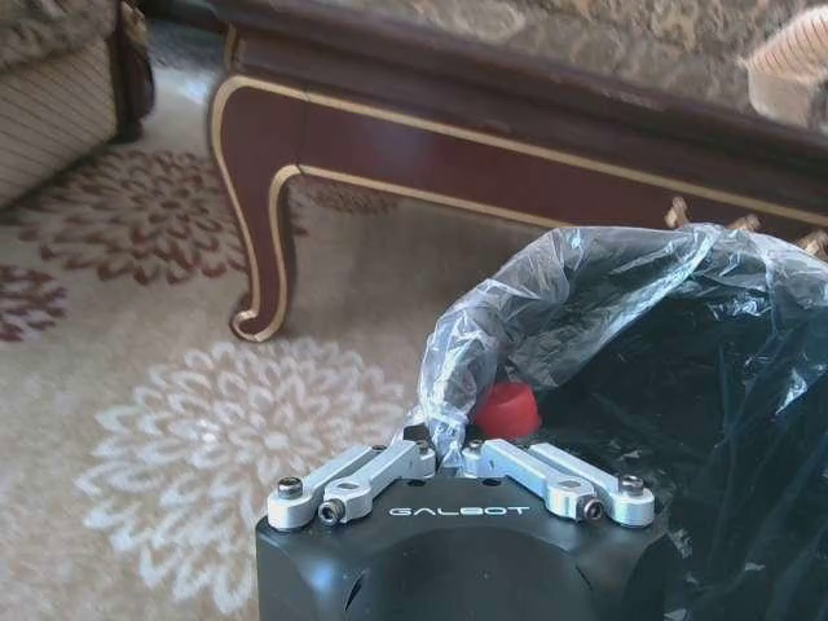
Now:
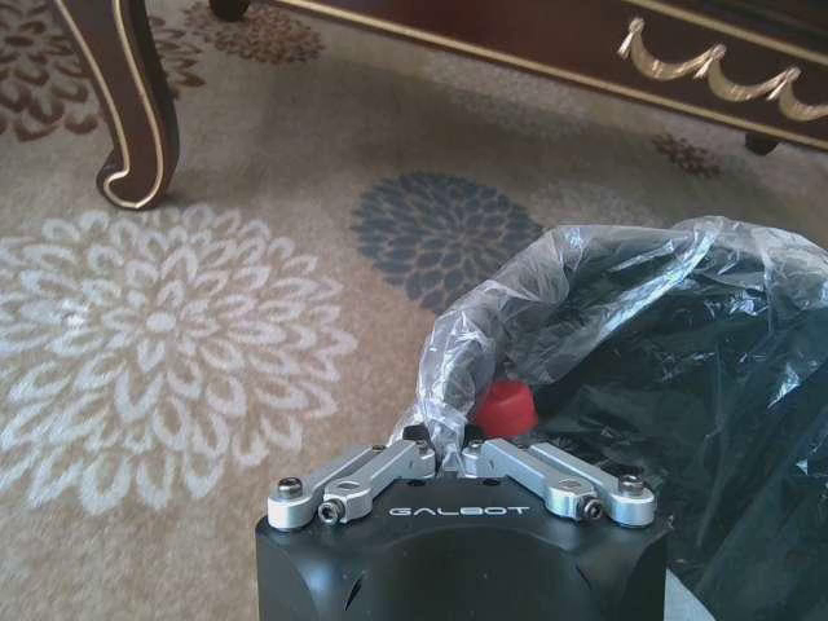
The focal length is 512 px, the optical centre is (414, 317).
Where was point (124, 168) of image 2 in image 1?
[253, 309]
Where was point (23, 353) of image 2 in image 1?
[170, 465]
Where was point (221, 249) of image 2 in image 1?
[324, 376]
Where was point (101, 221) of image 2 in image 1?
[229, 352]
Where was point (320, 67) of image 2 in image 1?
[400, 216]
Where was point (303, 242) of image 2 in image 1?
[391, 371]
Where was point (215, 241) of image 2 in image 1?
[318, 369]
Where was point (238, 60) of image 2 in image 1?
[334, 213]
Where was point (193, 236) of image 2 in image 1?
[301, 364]
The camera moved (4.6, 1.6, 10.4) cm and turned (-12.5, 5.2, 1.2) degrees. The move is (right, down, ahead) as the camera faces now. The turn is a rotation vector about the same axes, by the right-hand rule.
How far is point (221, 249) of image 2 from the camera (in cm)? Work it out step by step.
Same point in image 1: (324, 376)
Lens distortion: small
Corrected for the turn = (324, 376) rotated by (12.5, -5.2, -1.2) degrees = (275, 266)
Shift in x = 275 - 221 = 54 px
Pixels from centre = 275 - 414 = -139 px
Depth = (focal length * move right - pixels from centre * move ahead) / shift = (512 * 4.6 - (-139) * 10.4) / 54 = (2355.2 - (-1445.6)) / 54 = 3800.8 / 54 = 70.4 cm
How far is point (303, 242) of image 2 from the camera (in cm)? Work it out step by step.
Same point in image 1: (391, 371)
Lens distortion: small
Corrected for the turn = (391, 371) rotated by (12.5, -5.2, -1.2) degrees = (344, 260)
Shift in x = 344 - 303 = 41 px
Pixels from centre = 344 - 414 = -70 px
Depth = (focal length * move right - pixels from centre * move ahead) / shift = (512 * 4.6 - (-70) * 10.4) / 41 = (2355.2 - (-728)) / 41 = 3083.2 / 41 = 75.2 cm
